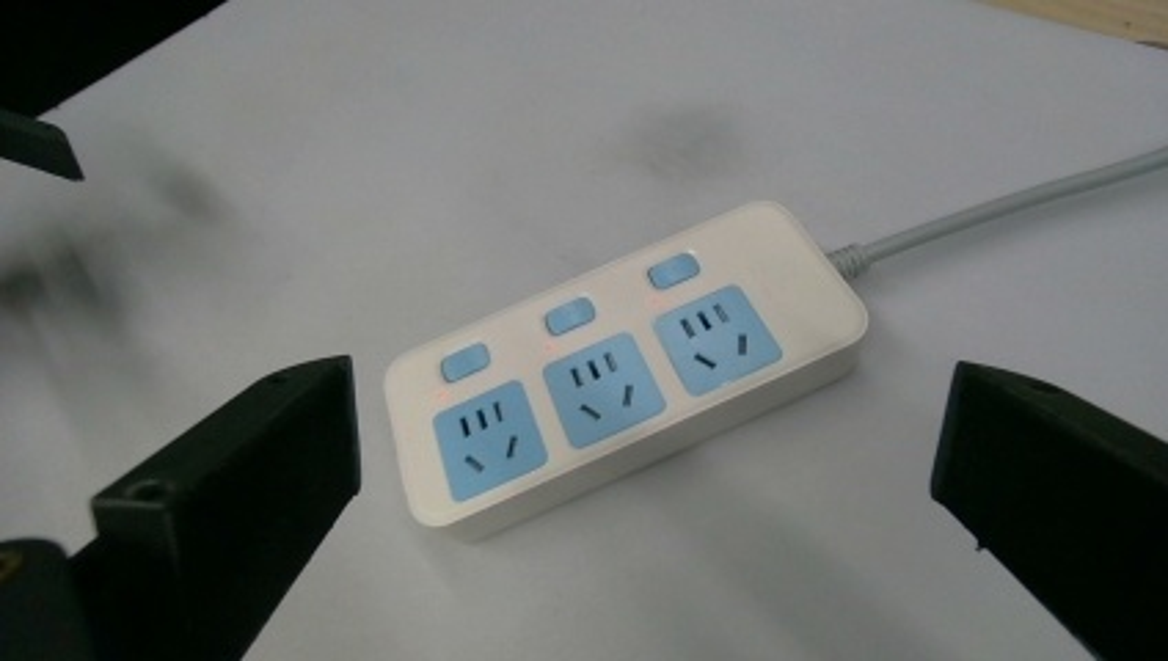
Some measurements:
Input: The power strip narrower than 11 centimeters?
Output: yes
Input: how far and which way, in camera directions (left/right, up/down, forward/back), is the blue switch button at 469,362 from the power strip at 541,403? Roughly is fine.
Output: 3 centimeters left, then 1 centimeter up, then 1 centimeter forward
